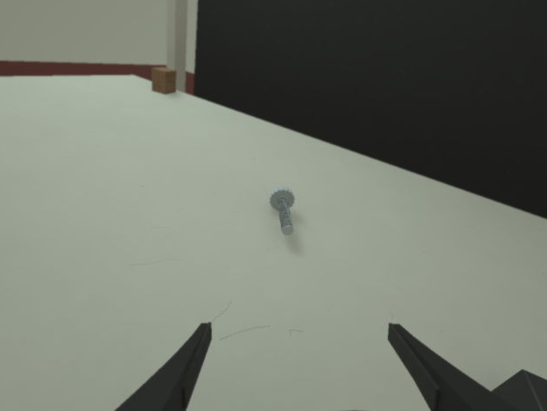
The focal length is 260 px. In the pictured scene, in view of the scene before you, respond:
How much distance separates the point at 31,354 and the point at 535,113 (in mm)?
768

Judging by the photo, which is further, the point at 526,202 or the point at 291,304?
the point at 526,202

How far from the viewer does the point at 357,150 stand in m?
0.682

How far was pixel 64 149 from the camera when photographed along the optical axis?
10.54 inches

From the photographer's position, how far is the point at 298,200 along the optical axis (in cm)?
28.2

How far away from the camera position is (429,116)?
0.587 m

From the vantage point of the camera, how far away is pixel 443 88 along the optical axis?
21.94 inches

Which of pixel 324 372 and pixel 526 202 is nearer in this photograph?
pixel 324 372

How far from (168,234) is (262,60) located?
63.9 centimetres

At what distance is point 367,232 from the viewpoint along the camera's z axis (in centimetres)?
25.7

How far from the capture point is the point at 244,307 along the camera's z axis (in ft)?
0.522

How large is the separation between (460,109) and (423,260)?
483 millimetres

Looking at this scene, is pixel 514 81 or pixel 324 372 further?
pixel 514 81

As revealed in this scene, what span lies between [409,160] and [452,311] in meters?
0.523

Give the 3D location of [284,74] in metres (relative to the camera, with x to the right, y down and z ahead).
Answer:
(0.029, -0.336, 0.683)

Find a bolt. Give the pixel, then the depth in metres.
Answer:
(282,201), 0.240 metres

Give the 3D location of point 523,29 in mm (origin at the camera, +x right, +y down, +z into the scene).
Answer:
(446, -313, 476)

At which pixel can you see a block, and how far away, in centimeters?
[164, 80], 51.0 centimeters

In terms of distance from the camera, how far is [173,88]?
1.788 feet
